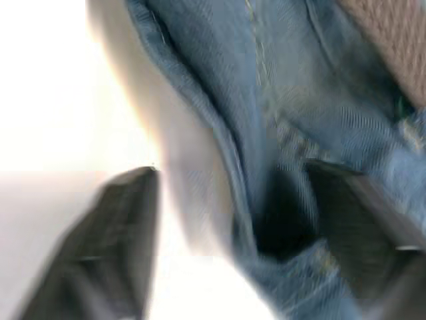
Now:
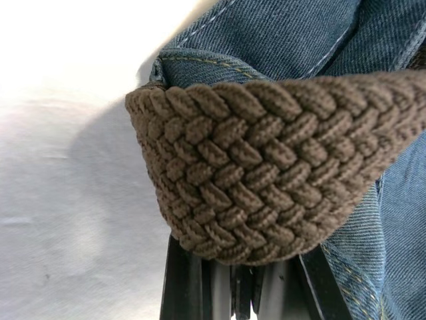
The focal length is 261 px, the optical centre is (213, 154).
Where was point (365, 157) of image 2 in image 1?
moved
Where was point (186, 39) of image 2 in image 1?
out of view
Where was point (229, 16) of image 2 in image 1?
out of view
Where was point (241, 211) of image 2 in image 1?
moved
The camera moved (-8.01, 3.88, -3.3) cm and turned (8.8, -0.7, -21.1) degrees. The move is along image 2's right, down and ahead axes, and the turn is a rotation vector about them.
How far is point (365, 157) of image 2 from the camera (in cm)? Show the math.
In image 1: it moved, so can't triangulate
Estimated depth ≈ 5.5 cm
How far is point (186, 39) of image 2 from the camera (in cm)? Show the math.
In image 1: out of view, so can't triangulate
Estimated depth ≈ 8.5 cm
